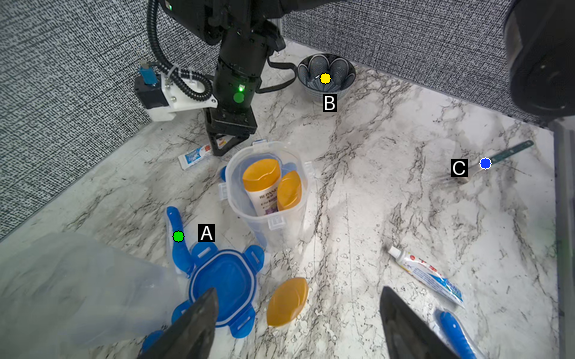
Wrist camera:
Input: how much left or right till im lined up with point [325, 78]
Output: Right: 69 mm
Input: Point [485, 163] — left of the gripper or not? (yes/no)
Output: No
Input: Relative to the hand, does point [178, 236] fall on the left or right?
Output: Left
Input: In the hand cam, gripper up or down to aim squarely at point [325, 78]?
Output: Up
